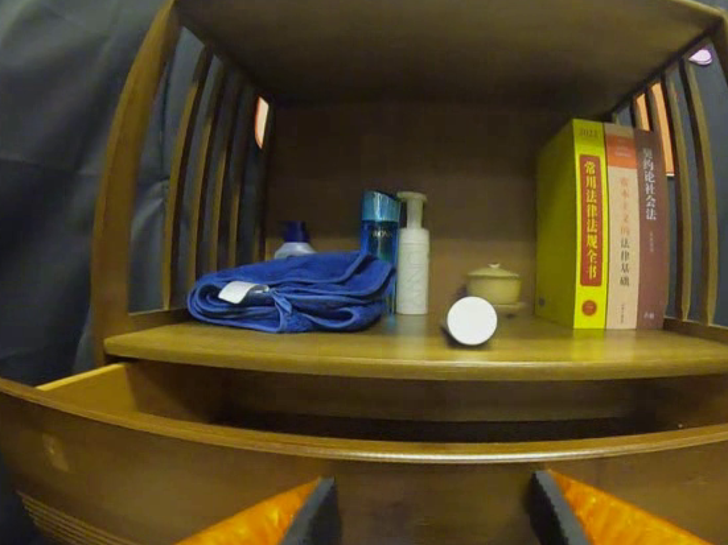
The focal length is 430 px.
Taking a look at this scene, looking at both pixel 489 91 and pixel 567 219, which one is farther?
pixel 489 91

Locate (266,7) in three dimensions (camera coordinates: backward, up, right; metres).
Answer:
(-0.387, 0.340, -0.124)

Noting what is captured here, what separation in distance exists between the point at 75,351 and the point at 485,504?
2.981ft

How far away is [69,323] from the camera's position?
745mm

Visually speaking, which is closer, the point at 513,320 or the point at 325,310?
the point at 325,310

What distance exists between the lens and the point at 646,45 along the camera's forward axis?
14.07 inches

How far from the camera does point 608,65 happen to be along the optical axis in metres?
0.433

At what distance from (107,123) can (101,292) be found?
77.3 cm

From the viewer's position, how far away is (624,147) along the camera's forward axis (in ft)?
1.403

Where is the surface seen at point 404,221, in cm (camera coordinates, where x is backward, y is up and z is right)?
(-63.9, 8.8, 5.9)

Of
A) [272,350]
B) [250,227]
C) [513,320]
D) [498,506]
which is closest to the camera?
[498,506]

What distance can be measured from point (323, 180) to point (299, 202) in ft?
0.181

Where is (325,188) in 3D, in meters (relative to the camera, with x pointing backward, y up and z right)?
(-0.678, 0.154, -0.064)

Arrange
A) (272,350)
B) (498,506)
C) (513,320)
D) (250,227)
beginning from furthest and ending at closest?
(250,227) > (513,320) > (272,350) > (498,506)

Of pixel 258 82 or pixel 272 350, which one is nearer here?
pixel 272 350

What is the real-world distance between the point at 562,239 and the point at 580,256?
0.060 m

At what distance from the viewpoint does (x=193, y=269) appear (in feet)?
1.609

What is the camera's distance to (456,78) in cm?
55.8

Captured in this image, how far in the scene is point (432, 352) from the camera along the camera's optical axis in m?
0.313

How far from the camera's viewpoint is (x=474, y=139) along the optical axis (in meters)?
0.639

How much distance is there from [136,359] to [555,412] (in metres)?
0.499

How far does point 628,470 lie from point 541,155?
552mm

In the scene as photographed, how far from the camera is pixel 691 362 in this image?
0.253m
